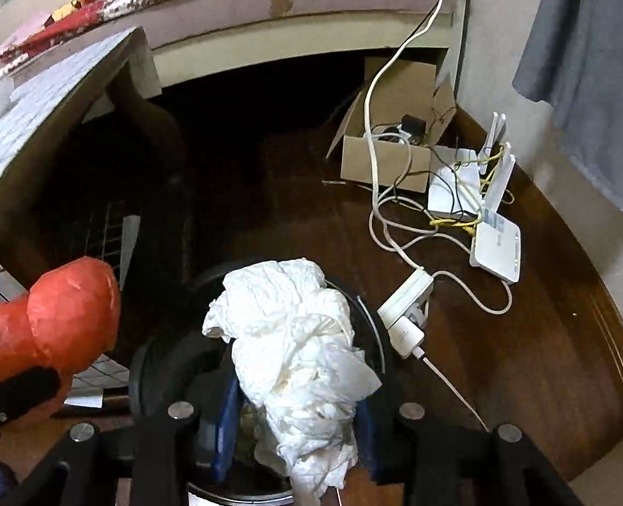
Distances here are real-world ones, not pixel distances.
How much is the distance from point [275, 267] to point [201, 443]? 6.7 centimetres.
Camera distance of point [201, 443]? 6.8 centimetres.
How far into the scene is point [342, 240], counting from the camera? 66.9 centimetres.
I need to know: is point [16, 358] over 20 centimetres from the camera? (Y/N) N.
